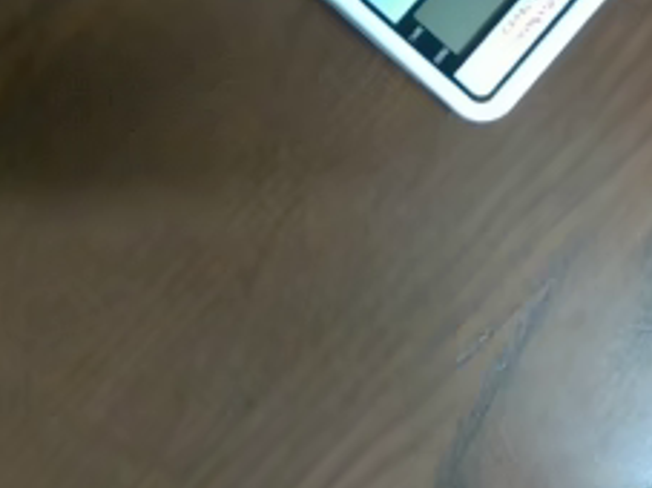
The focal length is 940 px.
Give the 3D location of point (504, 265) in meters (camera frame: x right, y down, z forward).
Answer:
(0.060, 0.007, 0.308)

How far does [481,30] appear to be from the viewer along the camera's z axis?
29.2 cm

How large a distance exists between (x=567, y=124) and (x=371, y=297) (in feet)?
0.29

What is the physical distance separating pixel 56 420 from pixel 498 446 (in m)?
0.15

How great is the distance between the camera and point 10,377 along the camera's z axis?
32.5cm

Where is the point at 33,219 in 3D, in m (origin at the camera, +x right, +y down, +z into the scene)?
(-0.097, -0.009, 0.325)

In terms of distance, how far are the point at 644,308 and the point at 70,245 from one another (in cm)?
19.3

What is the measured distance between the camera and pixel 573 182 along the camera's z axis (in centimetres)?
30.6

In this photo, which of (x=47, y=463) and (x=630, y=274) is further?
(x=47, y=463)

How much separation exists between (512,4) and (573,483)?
15.8 cm

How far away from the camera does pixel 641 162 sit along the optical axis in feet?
0.99

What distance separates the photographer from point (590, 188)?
0.30 metres

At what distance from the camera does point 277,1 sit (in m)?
0.32

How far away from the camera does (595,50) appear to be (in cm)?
30.5

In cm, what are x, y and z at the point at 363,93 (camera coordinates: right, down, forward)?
(1.3, -5.1, 31.3)

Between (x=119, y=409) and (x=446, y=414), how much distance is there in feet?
0.36

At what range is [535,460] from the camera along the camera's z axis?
307 mm

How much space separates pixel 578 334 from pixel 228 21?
158 millimetres

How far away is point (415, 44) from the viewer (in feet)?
0.96
